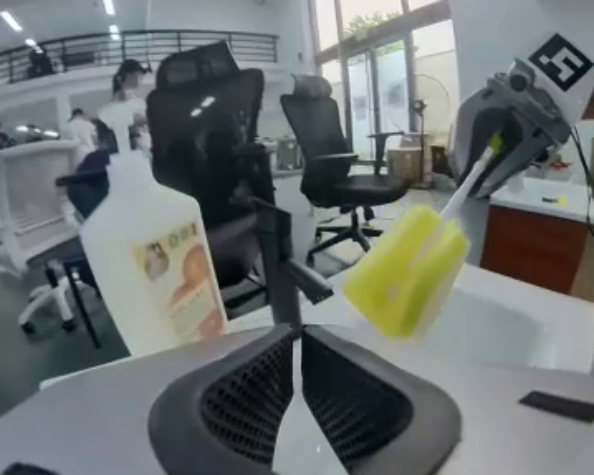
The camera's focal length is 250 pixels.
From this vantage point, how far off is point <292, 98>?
134cm
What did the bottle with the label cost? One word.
Unknown
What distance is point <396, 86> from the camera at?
388cm
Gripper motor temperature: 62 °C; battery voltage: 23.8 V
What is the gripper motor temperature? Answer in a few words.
62 °C
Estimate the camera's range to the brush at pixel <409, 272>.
14cm
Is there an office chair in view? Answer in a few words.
Yes, there is.
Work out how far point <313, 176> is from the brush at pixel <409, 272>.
130cm
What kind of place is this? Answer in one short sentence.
It looks like an indoor office or lab space with large windows.
